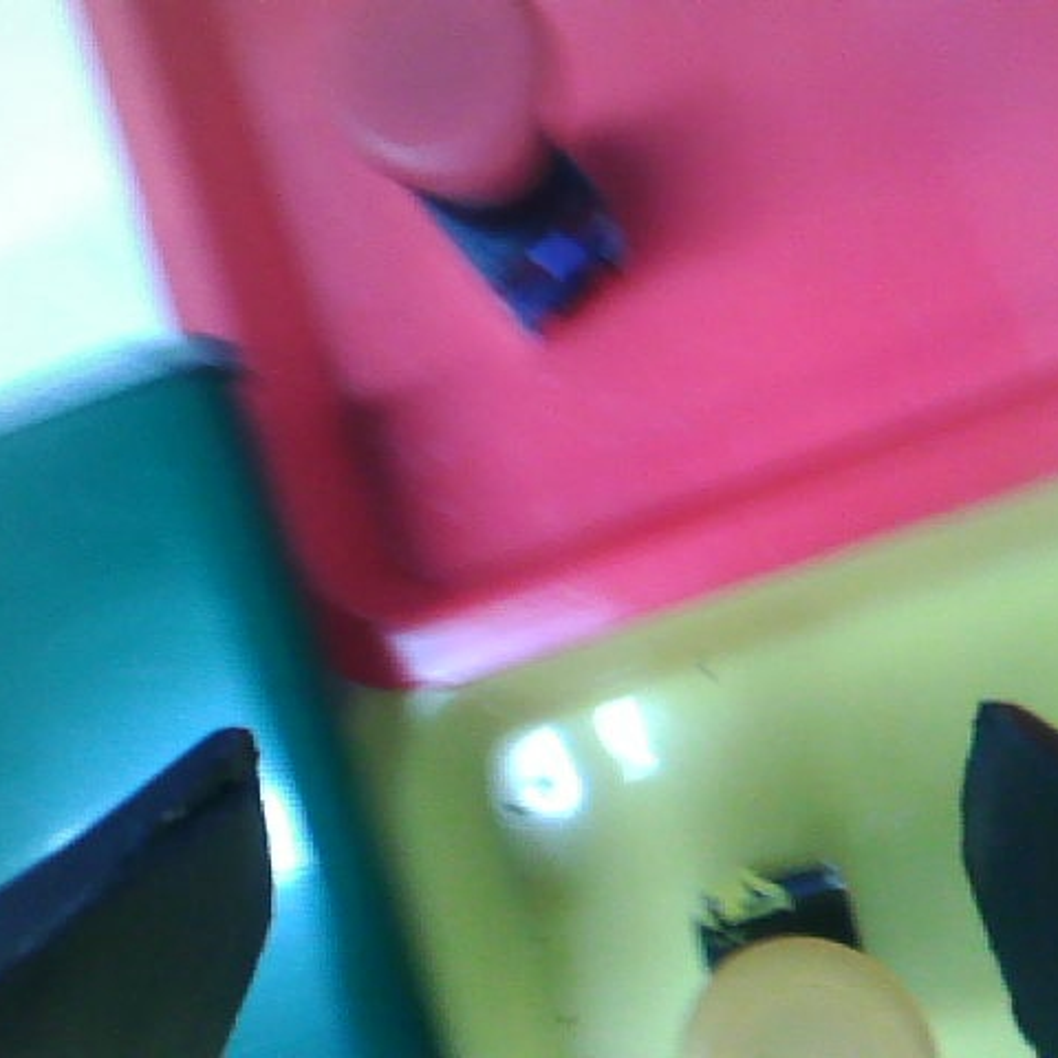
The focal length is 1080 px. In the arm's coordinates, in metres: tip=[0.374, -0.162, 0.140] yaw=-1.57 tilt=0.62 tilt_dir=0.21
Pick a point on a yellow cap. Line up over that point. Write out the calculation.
Yellow cap: pixel (814, 1001)
Where the gripper would land: (704, 785)
Offset right in the picture: about 0.019 m
Offset up in the picture: about -0.028 m
Picture right, in the arm's axes = (cos(yaw), sin(yaw)) = (cos(-1.57), sin(-1.57)) = (0.001, -1.000)
Picture up, in the arm's axes = (-sin(yaw), cos(yaw)) = (1.000, 0.001)
Move = offset right * picture right + offset up * picture up = 0.019 * (0.001, -1.000) + (-0.028) * (1.000, 0.001) = (-0.028, -0.019) m
New position = tip + move = (0.374, -0.162) + (-0.028, -0.019) = (0.346, -0.181) m
Distance to move = sqrt((-0.028)^2 + (-0.019)^2) = 0.034 m
Lined up before moving (within 0.02 m)? 0.034 >= 0.02, so no
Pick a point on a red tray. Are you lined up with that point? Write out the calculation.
Red tray: pixel (900, 311)
Where the gripper would land: (704, 785)
Offset right in the picture: about 0.048 m
Offset up in the picture: about 0.100 m
Picture right, in the arm's axes = (cos(yaw), sin(yaw)) = (cos(-1.57), sin(-1.57)) = (0.001, -1.000)
Picture up, in the arm's axes = (-sin(yaw), cos(yaw)) = (1.000, 0.001)
Move = offset right * picture right + offset up * picture up = 0.048 * (0.001, -1.000) + 0.100 * (1.000, 0.001) = (0.100, -0.048) m
New position = tip + move = (0.374, -0.162) + (0.100, -0.048) = (0.474, -0.210) m
Distance to move = sqrt(0.100^2 + (-0.048)^2) = 0.111 m
Lined up (within 0.02 m)? 0.111 >= 0.02, so no
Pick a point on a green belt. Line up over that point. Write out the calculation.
Green belt: pixel (750, 900)
Where the gripper would land: (704, 785)
Offset right in the picture: about 0.008 m
Offset up in the picture: about -0.022 m
Picture right, in the arm's axes = (cos(yaw), sin(yaw)) = (cos(-1.57), sin(-1.57)) = (0.001, -1.000)
Picture up, in the arm's axes = (-sin(yaw), cos(yaw)) = (1.000, 0.001)
Move = offset right * picture right + offset up * picture up = 0.008 * (0.001, -1.000) + (-0.022) * (1.000, 0.001) = (-0.022, -0.008) m
New position = tip + move = (0.374, -0.162) + (-0.022, -0.008) = (0.352, -0.170) m
Distance to move = sqrt((-0.022)^2 + (-0.008)^2) = 0.023 m
Lined up before moving (within 0.02 m)? 0.023 >= 0.02, so no
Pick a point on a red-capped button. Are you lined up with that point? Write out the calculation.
Red-capped button: pixel (446, 100)
Where the gripper would land: (704, 785)
Offset right in the picture: about -0.029 m
Offset up in the picture: about 0.108 m
Picture right, in the arm's axes = (cos(yaw), sin(yaw)) = (cos(-1.57), sin(-1.57)) = (0.001, -1.000)
Picture up, in the arm's axes = (-sin(yaw), cos(yaw)) = (1.000, 0.001)
Move = offset right * picture right + offset up * picture up = -0.029 * (0.001, -1.000) + 0.108 * (1.000, 0.001) = (0.108, 0.029) m
New position = tip + move = (0.374, -0.162) + (0.108, 0.029) = (0.482, -0.133) m
Distance to move = sqrt(0.108^2 + 0.029^2) = 0.112 m
Lined up (within 0.02 m)? 0.112 >= 0.02, so no
